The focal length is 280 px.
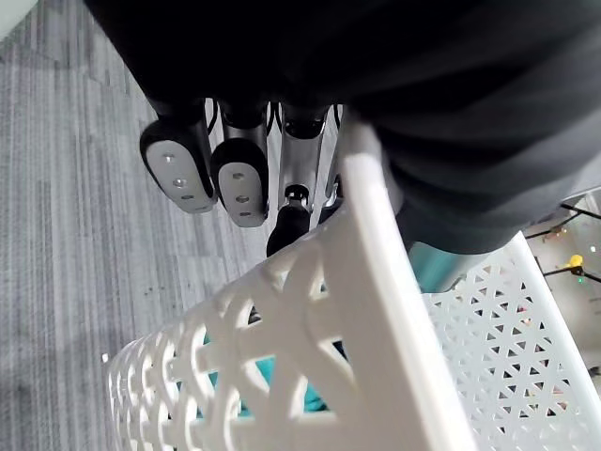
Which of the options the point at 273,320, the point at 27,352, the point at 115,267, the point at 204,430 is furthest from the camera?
the point at 115,267

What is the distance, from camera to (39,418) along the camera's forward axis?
425 mm

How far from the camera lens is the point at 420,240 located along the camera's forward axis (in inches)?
2.86

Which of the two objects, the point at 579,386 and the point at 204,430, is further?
the point at 579,386

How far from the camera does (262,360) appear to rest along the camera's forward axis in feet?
0.273

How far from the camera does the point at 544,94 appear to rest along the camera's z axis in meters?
0.041

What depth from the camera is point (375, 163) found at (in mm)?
59

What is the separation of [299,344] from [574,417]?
0.222 m

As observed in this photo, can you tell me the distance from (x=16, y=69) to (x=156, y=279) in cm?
49.0

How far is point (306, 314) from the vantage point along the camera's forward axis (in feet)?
0.222

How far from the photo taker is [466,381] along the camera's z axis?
8.36 inches

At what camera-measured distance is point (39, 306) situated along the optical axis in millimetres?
468

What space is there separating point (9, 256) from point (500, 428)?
68.0 cm

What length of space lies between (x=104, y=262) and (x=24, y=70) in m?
0.411

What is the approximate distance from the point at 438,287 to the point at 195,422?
0.103 metres

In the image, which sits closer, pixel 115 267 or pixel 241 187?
pixel 241 187

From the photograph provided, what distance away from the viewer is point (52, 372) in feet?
1.489

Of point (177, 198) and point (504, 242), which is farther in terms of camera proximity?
point (177, 198)

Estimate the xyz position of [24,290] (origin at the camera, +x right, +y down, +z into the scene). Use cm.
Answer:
(-46.1, 9.2, 45.8)

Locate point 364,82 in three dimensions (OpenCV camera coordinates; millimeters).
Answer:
(10, -28, 51)

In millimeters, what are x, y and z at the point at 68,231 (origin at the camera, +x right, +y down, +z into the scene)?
(-450, -5, 531)

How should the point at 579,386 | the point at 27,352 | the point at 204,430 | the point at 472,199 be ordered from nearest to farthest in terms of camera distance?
the point at 472,199, the point at 204,430, the point at 579,386, the point at 27,352

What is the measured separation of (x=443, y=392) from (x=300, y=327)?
0.034m
